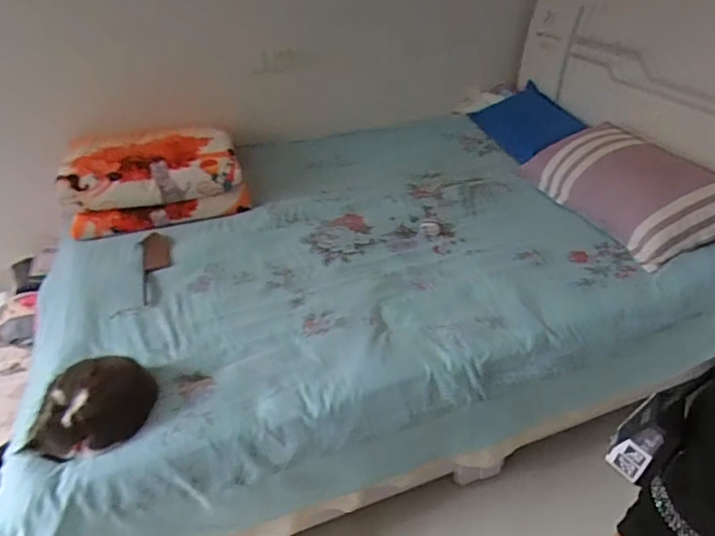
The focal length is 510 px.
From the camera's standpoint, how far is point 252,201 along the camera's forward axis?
1.814 metres

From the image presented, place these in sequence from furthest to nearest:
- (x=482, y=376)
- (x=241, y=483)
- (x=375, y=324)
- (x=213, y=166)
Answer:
(x=213, y=166), (x=375, y=324), (x=482, y=376), (x=241, y=483)

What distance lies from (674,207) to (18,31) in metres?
1.886

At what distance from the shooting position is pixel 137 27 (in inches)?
54.18

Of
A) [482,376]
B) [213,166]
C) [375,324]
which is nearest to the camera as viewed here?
[482,376]

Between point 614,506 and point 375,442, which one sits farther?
point 614,506

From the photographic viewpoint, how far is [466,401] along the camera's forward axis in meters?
1.146

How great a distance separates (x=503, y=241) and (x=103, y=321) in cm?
113.4

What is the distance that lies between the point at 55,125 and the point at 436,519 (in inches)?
68.19

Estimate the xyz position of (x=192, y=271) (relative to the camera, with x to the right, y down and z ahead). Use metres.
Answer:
(-0.483, 0.011, 1.522)

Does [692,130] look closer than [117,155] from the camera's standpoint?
Yes

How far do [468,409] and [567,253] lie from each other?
0.597 metres

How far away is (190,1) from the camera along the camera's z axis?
1193 millimetres

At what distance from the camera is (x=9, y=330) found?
1828mm

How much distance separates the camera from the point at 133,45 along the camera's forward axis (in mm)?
1461

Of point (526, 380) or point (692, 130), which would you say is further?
point (692, 130)

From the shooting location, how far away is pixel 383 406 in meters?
1.107

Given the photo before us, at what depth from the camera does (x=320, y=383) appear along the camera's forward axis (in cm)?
114.5

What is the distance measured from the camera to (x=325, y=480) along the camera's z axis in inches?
43.72

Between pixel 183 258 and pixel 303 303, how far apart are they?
0.457m

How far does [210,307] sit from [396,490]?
67.9cm

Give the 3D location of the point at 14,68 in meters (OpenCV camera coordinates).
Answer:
(-1.021, -0.596, 1.572)

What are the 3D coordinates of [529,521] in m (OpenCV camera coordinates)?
(0.464, 0.685, 1.362)
